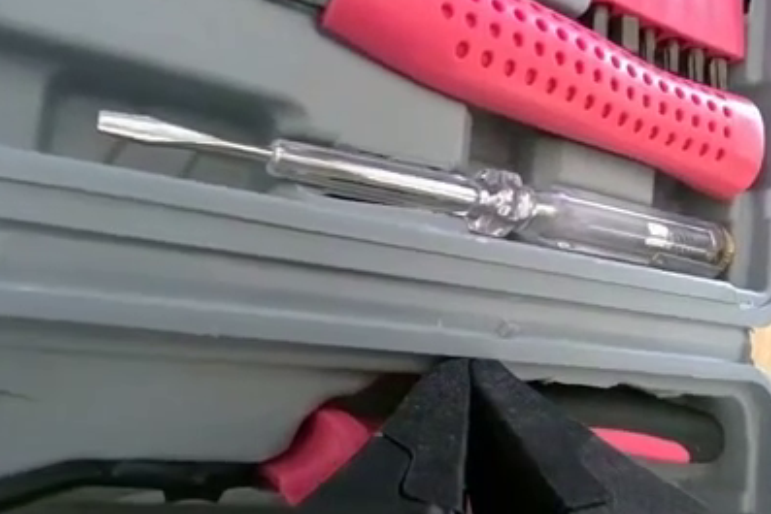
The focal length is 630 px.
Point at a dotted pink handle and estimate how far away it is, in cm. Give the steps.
Position in the image: (463, 33)
Edges: (520, 121), (566, 18)
Apparent size = sqrt((566 - 520)^2 + (121 - 18)^2) = 113 px
Real size ≈ 2.0 cm
Distance from the camera = focal length * real size / apparent size = 630 * 2.0 / 113 = 11.2 cm
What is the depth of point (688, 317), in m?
0.124
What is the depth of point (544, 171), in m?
0.121
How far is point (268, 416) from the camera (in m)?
0.099
